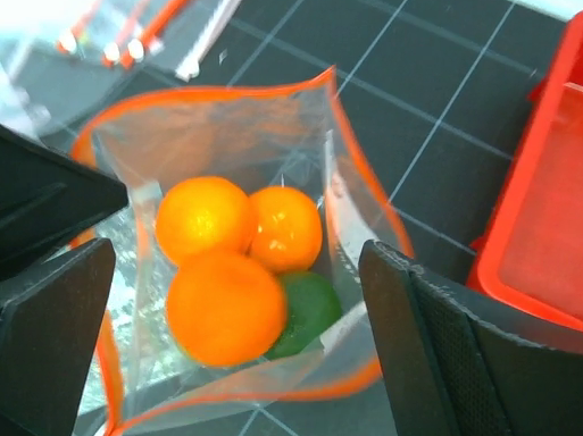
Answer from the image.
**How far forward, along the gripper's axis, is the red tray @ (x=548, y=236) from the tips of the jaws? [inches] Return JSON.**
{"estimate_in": 5.8}

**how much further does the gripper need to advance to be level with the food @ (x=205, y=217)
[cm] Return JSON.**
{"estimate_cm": 11.1}

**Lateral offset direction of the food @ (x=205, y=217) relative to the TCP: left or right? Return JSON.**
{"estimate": "left"}

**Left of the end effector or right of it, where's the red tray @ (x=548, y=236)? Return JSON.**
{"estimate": "right"}

